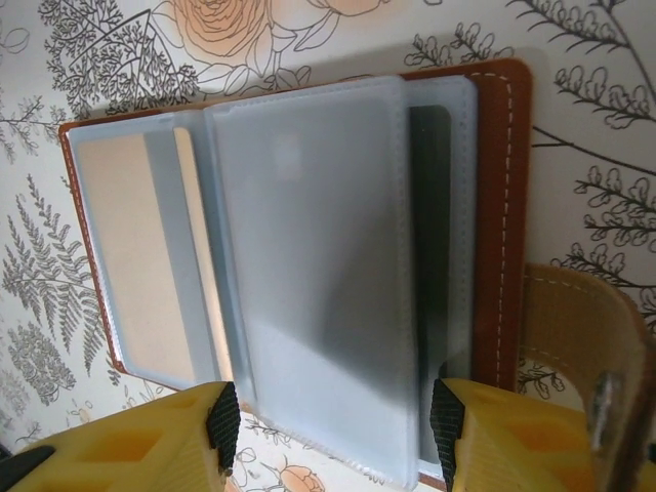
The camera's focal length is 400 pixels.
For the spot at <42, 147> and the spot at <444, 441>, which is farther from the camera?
the spot at <42, 147>
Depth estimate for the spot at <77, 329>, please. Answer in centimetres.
roughly 19.7 centimetres
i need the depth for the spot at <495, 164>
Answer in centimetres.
roughly 7.8 centimetres
